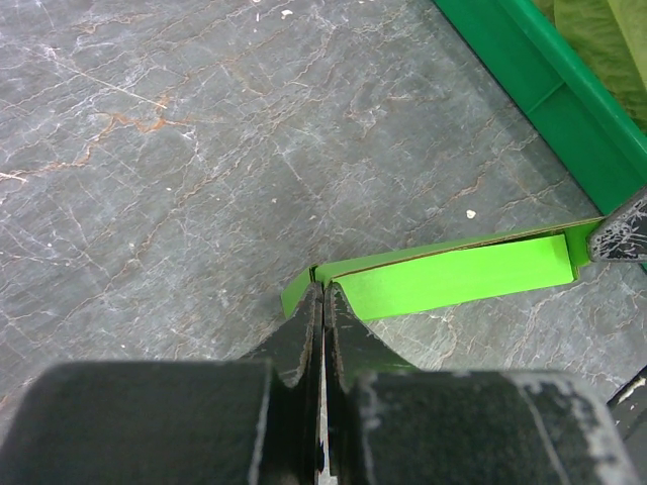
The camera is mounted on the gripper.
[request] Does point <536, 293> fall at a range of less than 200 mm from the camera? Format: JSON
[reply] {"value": false}
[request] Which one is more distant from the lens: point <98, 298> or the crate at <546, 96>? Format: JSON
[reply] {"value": "crate at <546, 96>"}
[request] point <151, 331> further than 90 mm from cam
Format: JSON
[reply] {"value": true}
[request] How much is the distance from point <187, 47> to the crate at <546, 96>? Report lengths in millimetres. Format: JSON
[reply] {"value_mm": 256}
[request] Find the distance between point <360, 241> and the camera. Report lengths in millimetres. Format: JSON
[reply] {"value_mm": 252}
